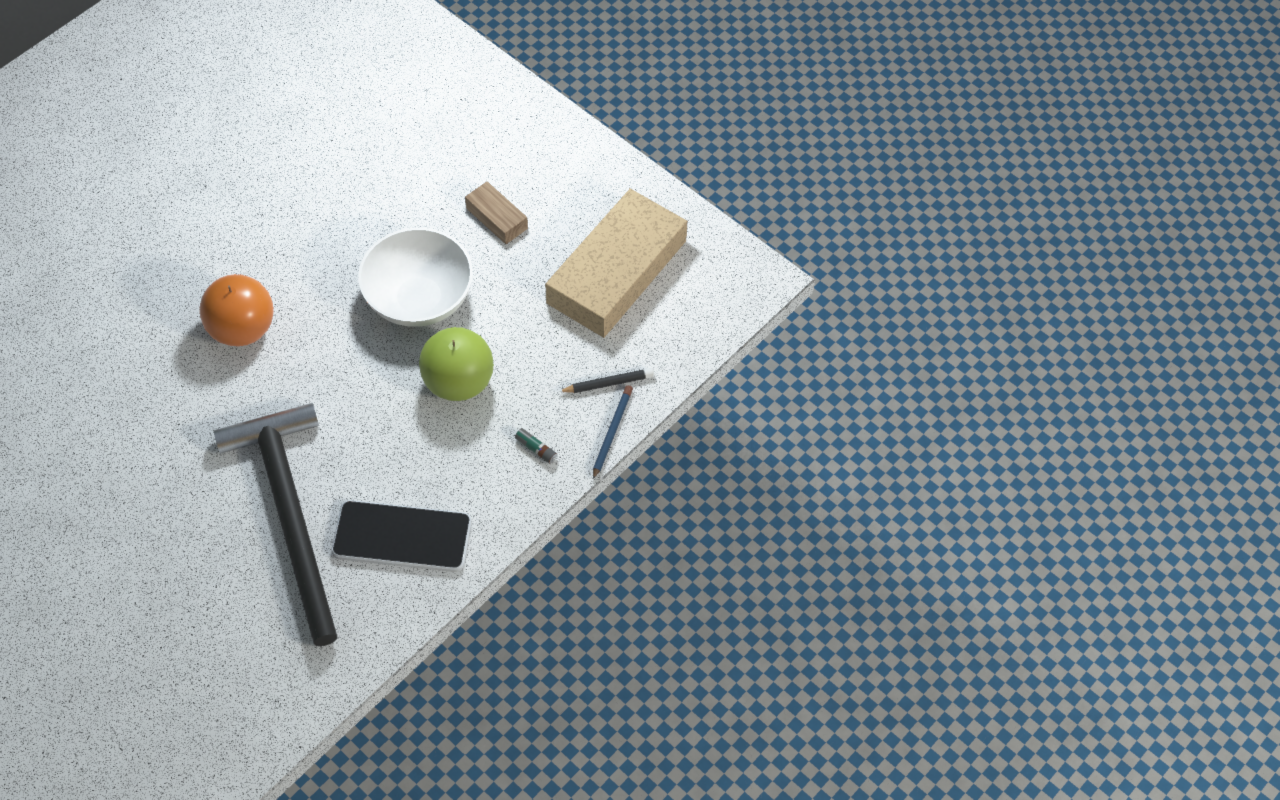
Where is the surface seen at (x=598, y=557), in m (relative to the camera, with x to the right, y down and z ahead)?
(-0.061, 0.232, 2.602)

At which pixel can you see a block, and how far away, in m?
(496, 212), 2.071 m

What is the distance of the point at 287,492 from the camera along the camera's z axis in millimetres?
1875

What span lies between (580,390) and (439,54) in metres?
0.529

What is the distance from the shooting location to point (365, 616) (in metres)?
1.831

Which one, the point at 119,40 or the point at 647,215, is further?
the point at 119,40

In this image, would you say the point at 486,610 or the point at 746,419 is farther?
the point at 746,419

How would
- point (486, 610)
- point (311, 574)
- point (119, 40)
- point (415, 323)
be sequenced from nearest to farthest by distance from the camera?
point (311, 574) → point (415, 323) → point (119, 40) → point (486, 610)

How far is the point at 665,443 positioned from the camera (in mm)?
2703

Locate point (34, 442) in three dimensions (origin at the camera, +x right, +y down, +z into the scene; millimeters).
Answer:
(-660, 46, 1929)

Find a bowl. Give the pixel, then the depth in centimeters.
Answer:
(415,276), 204.6 centimeters

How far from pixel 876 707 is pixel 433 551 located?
88.0cm

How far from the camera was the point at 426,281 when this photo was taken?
2.043 meters

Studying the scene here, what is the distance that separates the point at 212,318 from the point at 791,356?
1.102 meters

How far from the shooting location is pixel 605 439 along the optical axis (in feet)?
6.349

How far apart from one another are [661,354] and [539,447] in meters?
0.187

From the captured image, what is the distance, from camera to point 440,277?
2.045 metres

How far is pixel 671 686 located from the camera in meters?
2.501

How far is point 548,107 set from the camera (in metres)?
2.184
